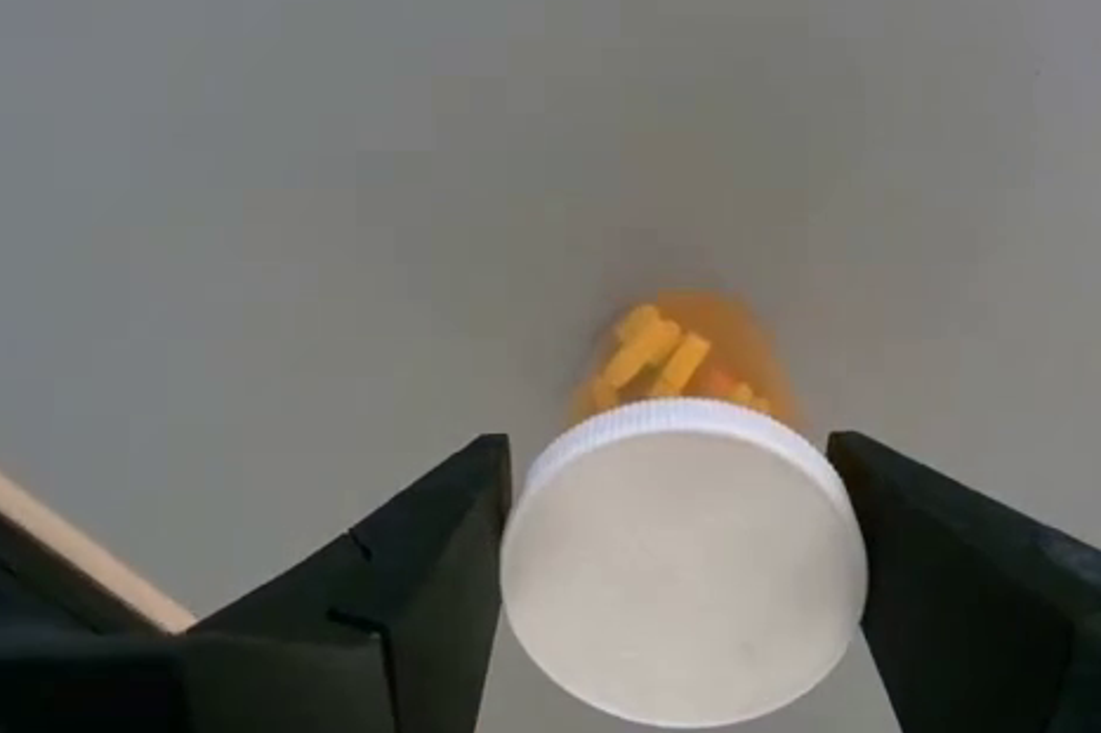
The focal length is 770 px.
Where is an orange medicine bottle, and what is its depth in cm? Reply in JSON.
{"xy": [687, 543], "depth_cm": 8.9}
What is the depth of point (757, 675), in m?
0.09
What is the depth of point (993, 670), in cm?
6.7
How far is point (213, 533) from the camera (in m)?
0.18
